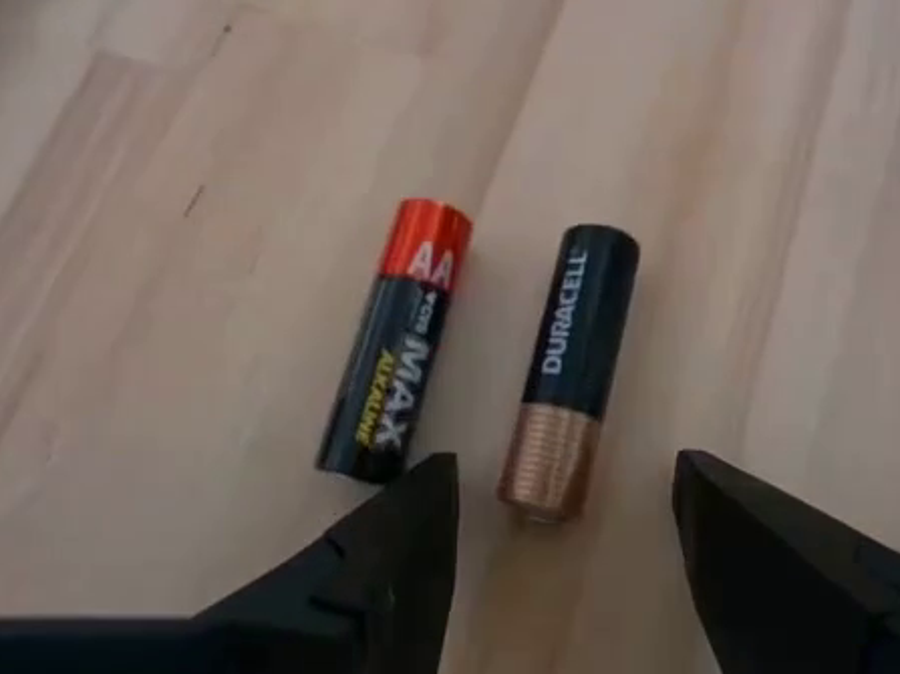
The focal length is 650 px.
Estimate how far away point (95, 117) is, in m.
0.133
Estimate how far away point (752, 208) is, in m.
0.120
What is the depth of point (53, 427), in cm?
11.6
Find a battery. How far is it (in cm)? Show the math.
Location: (401, 330)
Endpoints: (356, 477), (439, 202)
Apparent span = √((439 - 356)² + (477 - 202)²) = 287 px
Actual span ≈ 4.7 cm
Distance = focal length × actual span / apparent span = 650 × 4.7 / 287 = 10.6 cm
